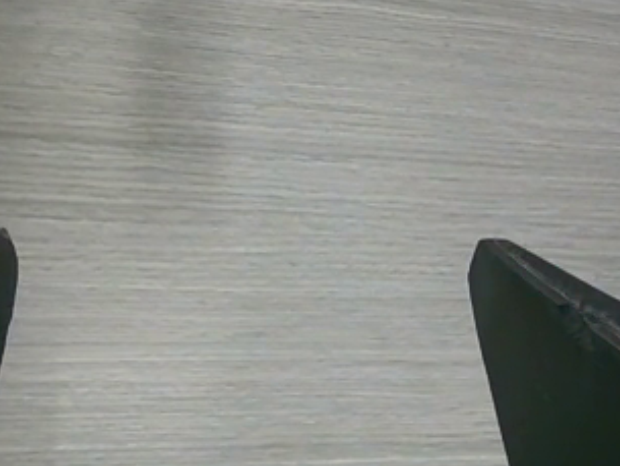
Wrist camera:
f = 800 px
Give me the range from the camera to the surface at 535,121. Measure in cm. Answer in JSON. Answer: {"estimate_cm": 35.3}
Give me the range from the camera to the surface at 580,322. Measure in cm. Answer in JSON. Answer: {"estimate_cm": 10.5}
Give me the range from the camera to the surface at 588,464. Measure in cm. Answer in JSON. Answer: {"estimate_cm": 10.4}
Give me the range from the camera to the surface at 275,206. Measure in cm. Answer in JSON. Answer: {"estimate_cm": 32.7}
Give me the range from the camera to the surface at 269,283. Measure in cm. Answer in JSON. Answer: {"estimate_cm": 33.3}
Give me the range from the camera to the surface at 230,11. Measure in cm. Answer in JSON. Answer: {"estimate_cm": 30.6}
